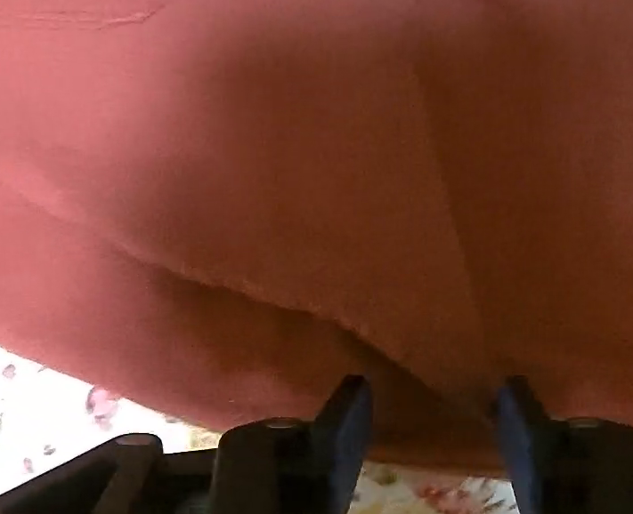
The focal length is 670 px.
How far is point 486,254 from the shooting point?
151 mm

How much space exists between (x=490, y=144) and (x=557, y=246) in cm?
3.1

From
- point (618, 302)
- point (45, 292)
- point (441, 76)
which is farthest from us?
point (45, 292)

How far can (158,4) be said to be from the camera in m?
0.156

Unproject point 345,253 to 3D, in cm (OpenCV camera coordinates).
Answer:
(0.7, -0.1, 15.0)

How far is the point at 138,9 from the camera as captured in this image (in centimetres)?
15.6

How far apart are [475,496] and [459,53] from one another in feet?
0.388

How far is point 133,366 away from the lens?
168mm

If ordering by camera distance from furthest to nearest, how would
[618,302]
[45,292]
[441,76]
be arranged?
[45,292]
[441,76]
[618,302]

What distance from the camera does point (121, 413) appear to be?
0.178m

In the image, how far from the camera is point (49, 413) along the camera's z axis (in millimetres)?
186

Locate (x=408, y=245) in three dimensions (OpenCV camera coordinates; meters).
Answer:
(0.021, -0.003, 0.150)

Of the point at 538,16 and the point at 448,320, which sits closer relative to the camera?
the point at 448,320

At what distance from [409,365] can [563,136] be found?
7.0 centimetres

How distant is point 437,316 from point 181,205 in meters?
0.066

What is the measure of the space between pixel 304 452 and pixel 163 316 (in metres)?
0.078

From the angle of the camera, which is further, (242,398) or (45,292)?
(45,292)

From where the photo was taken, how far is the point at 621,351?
0.452 feet

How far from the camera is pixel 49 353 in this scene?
183 millimetres

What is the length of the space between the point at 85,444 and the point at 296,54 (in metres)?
0.123

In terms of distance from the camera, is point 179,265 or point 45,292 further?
point 45,292

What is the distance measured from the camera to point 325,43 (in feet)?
0.514

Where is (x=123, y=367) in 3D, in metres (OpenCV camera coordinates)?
(-0.052, 0.029, 0.170)
